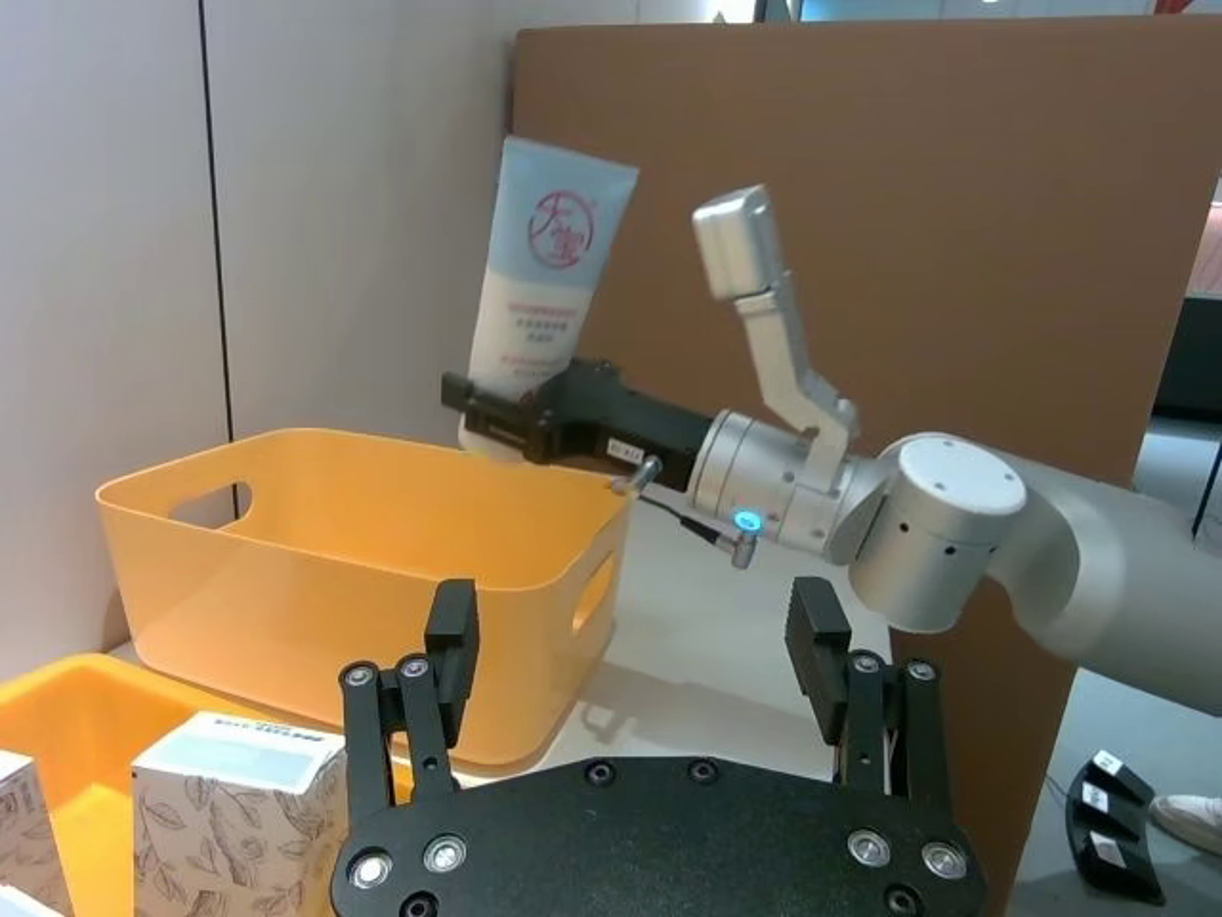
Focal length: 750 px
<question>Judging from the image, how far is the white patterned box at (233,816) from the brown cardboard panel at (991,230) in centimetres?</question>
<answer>78.3 centimeters</answer>
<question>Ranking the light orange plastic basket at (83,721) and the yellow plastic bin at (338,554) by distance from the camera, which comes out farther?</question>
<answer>the yellow plastic bin</answer>
